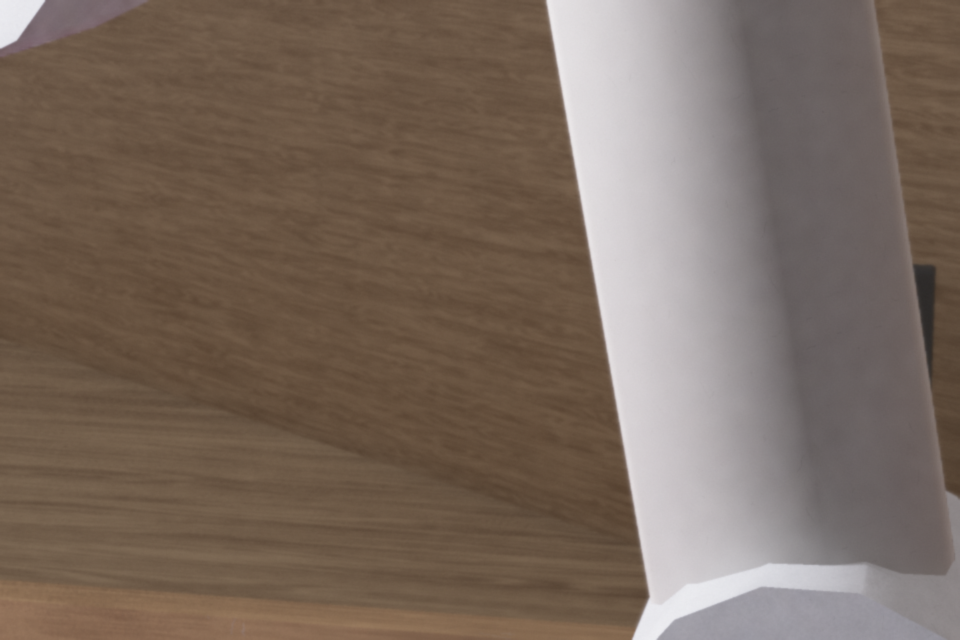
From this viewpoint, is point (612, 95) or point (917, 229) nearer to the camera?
point (612, 95)

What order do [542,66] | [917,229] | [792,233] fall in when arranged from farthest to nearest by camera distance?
[542,66] → [917,229] → [792,233]

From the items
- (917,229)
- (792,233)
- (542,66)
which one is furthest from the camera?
(542,66)

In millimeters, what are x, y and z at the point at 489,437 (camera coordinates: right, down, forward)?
(16, 197, 4002)

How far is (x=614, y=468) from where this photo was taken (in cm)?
378.9

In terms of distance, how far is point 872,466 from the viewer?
58.2cm

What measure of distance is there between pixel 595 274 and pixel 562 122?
3.152 m

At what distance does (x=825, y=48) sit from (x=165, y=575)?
318.6cm

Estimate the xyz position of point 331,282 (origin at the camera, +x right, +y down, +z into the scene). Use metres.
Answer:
(-0.264, -0.067, 4.251)

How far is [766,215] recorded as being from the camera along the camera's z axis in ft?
1.855

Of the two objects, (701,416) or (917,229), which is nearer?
(701,416)

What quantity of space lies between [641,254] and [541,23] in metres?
3.197

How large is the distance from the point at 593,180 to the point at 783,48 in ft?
0.194

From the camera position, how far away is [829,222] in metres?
0.570

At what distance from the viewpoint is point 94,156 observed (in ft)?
15.592

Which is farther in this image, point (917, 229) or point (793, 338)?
point (917, 229)

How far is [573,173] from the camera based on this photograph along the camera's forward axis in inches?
147.51

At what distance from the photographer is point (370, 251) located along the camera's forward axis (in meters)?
4.155

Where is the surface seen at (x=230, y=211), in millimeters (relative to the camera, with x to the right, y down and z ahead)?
(-463, -201, 4442)

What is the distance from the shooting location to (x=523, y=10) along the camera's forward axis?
376.9cm

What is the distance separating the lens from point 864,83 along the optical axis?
0.575 m

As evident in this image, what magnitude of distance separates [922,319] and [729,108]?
2.427 m
